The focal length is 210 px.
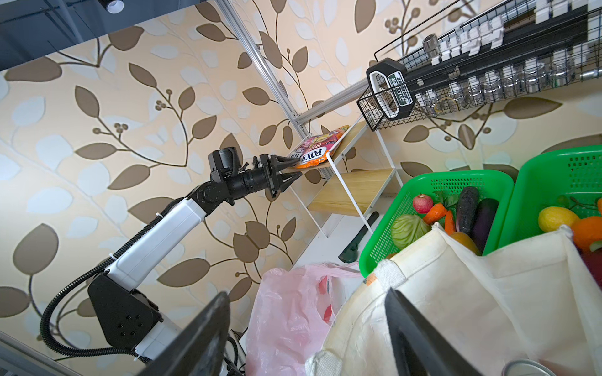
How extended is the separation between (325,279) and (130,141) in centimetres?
72.7

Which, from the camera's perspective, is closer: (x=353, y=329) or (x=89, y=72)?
(x=353, y=329)

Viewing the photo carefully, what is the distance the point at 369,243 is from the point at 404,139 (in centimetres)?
34.3

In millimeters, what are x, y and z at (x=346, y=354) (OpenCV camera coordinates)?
(48, 206, 270)

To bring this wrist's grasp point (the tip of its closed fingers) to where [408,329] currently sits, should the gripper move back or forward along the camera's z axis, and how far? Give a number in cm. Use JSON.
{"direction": "back", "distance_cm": 2.0}

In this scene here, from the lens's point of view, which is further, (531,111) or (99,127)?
(99,127)

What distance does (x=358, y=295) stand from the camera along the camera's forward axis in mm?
303

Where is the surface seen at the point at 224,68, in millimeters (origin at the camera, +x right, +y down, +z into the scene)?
(-329, -417, 815)

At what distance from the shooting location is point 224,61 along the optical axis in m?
0.818

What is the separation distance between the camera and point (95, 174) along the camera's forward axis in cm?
59.6

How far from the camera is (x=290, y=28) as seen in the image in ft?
2.341

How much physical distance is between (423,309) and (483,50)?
14.54 inches

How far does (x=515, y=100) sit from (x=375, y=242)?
1.444ft

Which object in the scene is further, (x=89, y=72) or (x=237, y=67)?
(x=237, y=67)

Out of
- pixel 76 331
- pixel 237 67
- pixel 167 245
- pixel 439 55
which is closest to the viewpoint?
pixel 439 55

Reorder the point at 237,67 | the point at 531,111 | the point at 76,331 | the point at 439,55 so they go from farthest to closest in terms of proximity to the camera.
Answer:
1. the point at 237,67
2. the point at 76,331
3. the point at 531,111
4. the point at 439,55

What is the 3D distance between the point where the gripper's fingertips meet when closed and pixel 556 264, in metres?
0.244

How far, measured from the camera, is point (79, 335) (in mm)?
574

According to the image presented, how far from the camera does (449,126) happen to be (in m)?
0.583

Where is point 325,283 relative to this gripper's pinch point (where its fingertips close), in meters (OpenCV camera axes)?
(0.054, 0.248, 0.570)

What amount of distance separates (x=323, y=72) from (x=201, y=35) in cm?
46.7

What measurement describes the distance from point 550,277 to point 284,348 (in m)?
0.539

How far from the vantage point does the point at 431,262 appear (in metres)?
0.279

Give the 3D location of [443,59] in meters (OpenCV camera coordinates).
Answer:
(0.230, -0.198, 0.361)

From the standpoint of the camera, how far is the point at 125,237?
2.067ft

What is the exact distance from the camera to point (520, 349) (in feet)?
1.091

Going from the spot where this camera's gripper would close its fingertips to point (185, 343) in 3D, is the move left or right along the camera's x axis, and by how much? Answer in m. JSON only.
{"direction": "left", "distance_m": 0.036}
